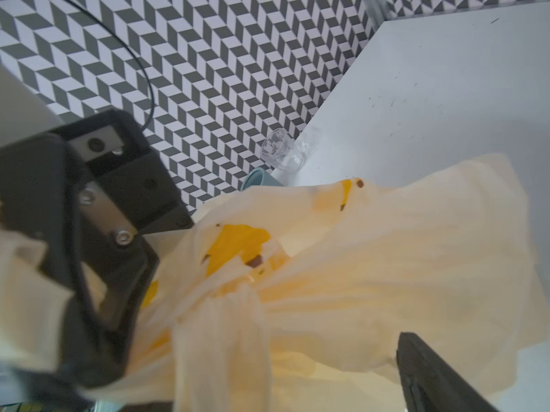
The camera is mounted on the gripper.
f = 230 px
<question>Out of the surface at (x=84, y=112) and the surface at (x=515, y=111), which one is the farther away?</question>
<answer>the surface at (x=84, y=112)</answer>
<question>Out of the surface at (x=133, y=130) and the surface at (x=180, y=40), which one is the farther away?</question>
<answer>the surface at (x=180, y=40)</answer>
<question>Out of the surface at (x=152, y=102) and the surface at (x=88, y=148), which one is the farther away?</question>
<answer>the surface at (x=152, y=102)</answer>
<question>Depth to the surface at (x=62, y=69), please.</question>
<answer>41.8 centimetres</answer>
